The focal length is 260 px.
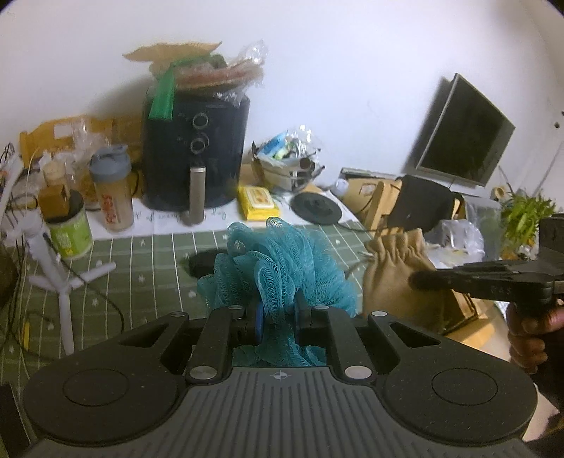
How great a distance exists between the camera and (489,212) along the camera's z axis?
97.1 cm

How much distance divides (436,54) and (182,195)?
1246 mm

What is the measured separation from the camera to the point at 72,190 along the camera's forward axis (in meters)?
0.415

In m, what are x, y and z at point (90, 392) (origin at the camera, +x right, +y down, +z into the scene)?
(-0.047, 0.040, 0.043)

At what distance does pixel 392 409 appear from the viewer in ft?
0.148

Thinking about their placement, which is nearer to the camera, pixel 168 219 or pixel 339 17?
pixel 168 219

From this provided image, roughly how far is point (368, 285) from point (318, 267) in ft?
0.421

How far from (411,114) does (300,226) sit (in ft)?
2.882

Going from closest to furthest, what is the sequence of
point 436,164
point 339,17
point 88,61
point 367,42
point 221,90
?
point 221,90 < point 88,61 < point 339,17 < point 367,42 < point 436,164

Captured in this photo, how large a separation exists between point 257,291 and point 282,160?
22.16 inches

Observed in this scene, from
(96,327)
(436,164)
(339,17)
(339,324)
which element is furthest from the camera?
(436,164)

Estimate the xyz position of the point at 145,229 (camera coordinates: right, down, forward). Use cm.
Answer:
(-31.2, -1.3, 55.4)

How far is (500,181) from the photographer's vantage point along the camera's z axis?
1727 millimetres

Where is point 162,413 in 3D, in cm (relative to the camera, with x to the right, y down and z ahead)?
(-2.6, 3.9, 4.4)

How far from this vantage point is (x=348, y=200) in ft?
3.985

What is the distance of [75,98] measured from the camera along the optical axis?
581 mm

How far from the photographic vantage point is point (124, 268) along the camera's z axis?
1.510ft

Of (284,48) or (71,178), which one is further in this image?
(284,48)

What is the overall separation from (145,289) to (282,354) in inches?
15.98

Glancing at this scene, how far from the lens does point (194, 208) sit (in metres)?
0.547

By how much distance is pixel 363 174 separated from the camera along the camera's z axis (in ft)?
3.963

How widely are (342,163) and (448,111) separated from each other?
0.621 metres

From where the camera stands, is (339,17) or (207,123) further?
(339,17)
